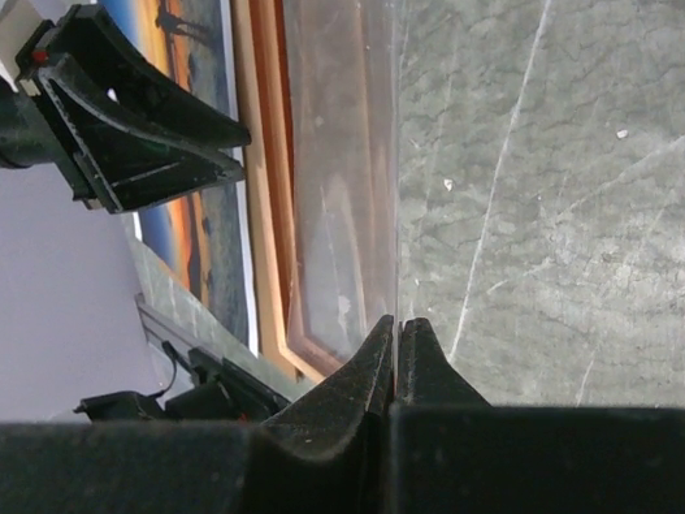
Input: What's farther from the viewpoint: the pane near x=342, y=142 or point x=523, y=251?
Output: pane near x=342, y=142
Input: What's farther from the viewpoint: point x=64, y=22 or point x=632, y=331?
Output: point x=64, y=22
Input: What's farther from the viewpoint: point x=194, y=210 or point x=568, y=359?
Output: point x=194, y=210
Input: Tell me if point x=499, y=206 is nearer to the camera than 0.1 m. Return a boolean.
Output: False
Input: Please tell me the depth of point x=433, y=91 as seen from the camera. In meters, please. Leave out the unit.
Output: 0.273
